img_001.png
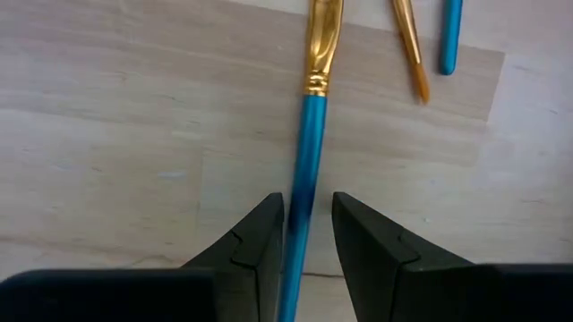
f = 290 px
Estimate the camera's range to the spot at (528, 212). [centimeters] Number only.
11.8

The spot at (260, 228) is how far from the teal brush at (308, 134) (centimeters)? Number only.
3.7

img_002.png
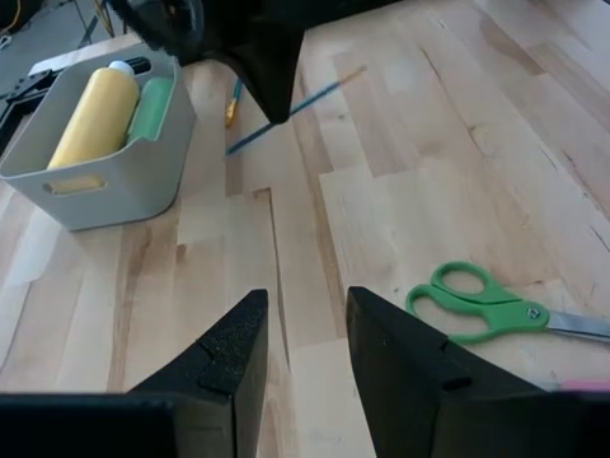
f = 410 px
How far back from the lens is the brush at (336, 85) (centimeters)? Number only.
45.2

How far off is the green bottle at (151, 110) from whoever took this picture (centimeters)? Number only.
39.7

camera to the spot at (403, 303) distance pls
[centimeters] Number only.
27.6

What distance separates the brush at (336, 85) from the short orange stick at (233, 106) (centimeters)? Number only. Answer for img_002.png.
11.7

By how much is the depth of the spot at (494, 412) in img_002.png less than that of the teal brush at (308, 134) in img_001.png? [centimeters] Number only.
5.0

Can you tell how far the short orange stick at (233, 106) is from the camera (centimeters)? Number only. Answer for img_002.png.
46.6

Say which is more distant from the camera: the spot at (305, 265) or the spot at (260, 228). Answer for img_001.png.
spot at (305, 265)

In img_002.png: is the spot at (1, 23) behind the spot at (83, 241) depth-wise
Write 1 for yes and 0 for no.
1

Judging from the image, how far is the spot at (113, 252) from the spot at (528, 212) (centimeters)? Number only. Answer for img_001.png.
16.2

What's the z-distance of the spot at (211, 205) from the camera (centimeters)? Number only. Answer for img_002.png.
37.1

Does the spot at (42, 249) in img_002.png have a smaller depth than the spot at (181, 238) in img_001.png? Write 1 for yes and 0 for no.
0

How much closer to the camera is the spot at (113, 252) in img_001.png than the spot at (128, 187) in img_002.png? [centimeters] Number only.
23.4

